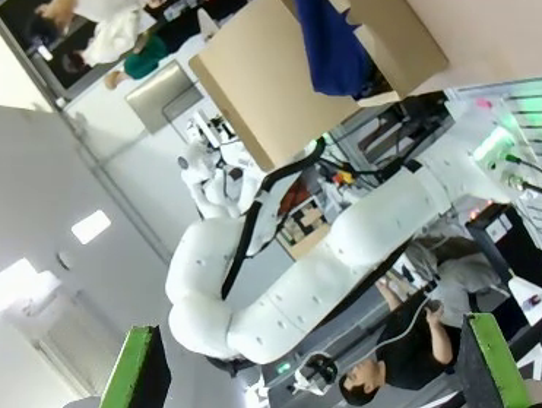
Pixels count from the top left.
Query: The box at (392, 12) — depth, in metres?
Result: The box at (392, 12) sits about 0.628 m away.
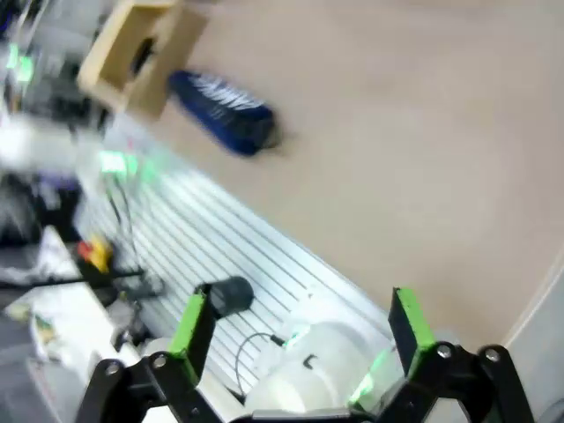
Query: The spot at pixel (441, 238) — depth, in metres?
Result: The spot at pixel (441, 238) sits about 0.368 m away.
